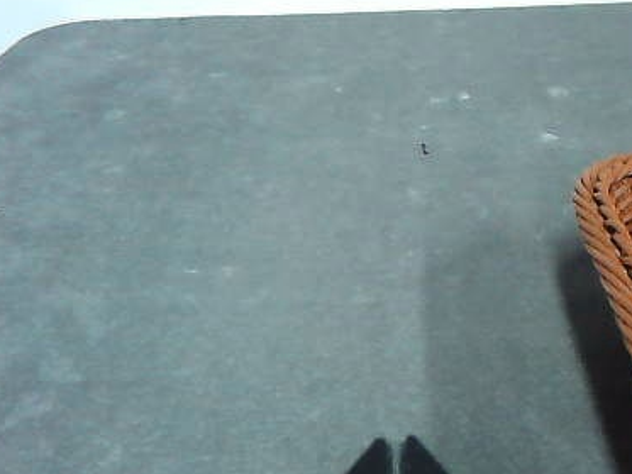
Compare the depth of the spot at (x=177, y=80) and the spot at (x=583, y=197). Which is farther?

The spot at (x=177, y=80)

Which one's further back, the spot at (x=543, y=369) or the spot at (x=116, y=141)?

The spot at (x=116, y=141)

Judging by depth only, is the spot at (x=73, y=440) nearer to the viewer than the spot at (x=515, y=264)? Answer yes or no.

Yes

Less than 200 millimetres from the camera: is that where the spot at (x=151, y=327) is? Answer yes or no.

No

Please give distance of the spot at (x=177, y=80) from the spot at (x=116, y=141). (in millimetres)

113 millimetres

